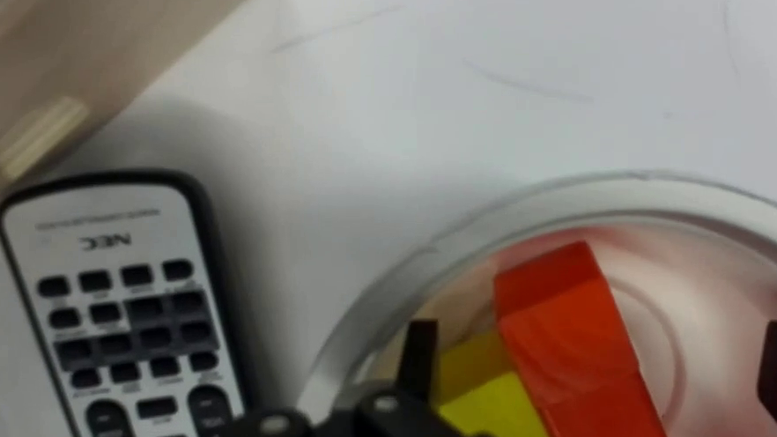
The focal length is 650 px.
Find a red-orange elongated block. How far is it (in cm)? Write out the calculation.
Position in the image: (587, 369)
Endpoints: (531, 404), (637, 362)
Size in pixels = √((637 − 531)² + (404 − 362)²) = 114 px
Physical size ≈ 3.0 cm
Distance from the camera = focal length × physical size / size in pixels = 650 × 3.0 / 114 = 17.1 cm
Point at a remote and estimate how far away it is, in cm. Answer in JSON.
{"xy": [122, 308], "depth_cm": 17.0}
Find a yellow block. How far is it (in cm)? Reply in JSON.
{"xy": [507, 413], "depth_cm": 17.1}
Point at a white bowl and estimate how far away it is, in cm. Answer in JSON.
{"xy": [659, 192], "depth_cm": 13.1}
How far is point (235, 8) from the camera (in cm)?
17.0
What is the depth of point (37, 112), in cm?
13.0
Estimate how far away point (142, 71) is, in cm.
15.8
